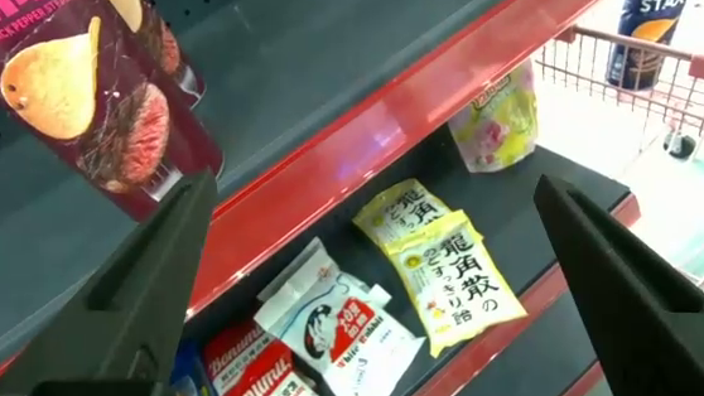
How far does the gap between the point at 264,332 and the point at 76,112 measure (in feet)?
1.645

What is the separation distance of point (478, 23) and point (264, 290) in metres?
0.525

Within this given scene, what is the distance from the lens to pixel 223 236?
0.228 meters

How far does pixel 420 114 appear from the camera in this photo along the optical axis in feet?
0.856

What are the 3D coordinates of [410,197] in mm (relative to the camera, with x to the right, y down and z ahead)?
(99, 0, 706)

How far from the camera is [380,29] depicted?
293 mm

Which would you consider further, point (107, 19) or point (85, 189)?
point (85, 189)

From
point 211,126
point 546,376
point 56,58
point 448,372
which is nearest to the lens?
point 56,58

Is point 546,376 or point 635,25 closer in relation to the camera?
point 635,25

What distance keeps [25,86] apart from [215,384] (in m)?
0.550

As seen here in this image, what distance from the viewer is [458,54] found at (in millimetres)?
263

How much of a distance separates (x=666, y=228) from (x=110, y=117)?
1.237 metres

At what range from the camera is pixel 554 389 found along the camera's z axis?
82.3 centimetres

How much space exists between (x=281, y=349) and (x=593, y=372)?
647 millimetres

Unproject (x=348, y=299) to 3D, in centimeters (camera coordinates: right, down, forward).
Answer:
(-0.4, 14.5, 59.1)

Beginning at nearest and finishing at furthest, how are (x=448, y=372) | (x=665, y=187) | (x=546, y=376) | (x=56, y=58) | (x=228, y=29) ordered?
1. (x=56, y=58)
2. (x=228, y=29)
3. (x=448, y=372)
4. (x=546, y=376)
5. (x=665, y=187)

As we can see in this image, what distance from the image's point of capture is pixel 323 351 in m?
0.558

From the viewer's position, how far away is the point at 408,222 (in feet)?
2.221

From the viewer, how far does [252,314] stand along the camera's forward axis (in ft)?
2.168

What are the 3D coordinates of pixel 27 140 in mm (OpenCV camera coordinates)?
(-319, -56, 406)

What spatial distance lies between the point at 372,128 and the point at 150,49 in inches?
6.37

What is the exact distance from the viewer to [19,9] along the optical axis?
156 millimetres

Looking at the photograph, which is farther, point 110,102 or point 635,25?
point 635,25
